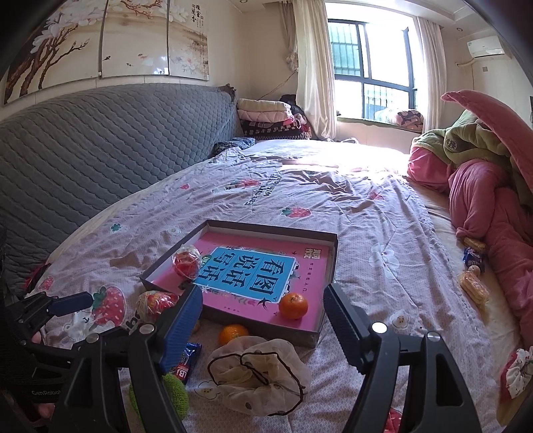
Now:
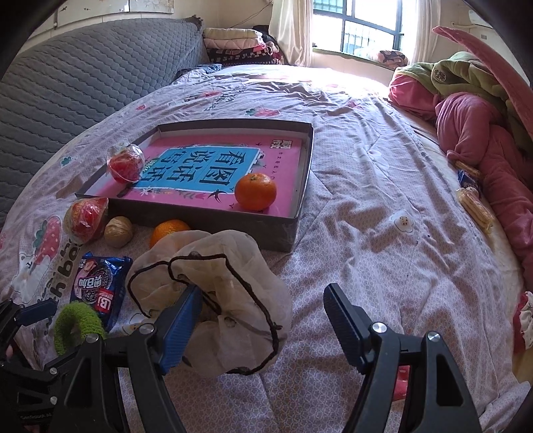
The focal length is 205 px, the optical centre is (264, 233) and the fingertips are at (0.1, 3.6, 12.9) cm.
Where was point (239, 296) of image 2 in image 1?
[282, 373]
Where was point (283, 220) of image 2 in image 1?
[311, 332]
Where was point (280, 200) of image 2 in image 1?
[310, 312]
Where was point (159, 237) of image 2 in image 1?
[229, 338]
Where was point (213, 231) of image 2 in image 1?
[268, 339]
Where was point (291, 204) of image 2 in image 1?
[317, 315]
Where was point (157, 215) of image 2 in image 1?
[218, 315]
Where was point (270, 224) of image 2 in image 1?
[303, 334]
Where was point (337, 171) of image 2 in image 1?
[354, 279]
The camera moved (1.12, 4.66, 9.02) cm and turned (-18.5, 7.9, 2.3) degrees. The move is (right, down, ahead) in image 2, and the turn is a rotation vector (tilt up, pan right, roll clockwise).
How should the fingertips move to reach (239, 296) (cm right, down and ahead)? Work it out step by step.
In image 1: (282, 373)
Lens distortion: too large to triangulate
Depth by eye ≈ 9.5 cm
Right of the camera ≈ -1.2 cm
Down from the camera ≈ 3.1 cm
From the fingertips = (right, down, depth) − fingertips = (-1.2, 3.1, 9.5) − (0.1, 3.6, 12.9) = (-1.3, -0.5, -3.4) cm
Between the fingers? maybe
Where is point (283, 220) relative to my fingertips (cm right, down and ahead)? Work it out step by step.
In image 1: (311, 332)
Lens distortion: too large to triangulate
Depth by eye ≈ 14.4 cm
Right of the camera = (x − centre x) × depth / focal length = (283 − 264) × 14.4 / 205 = 1.3 cm
Down from the camera = (y − centre y) × depth / focal length = (220 − 233) × 14.4 / 205 = -0.9 cm
From the fingertips = (right, down, depth) − fingertips = (1.3, -0.9, 14.4) − (0.1, 3.6, 12.9) = (1.2, -4.5, 1.5) cm
Between the fingers? no
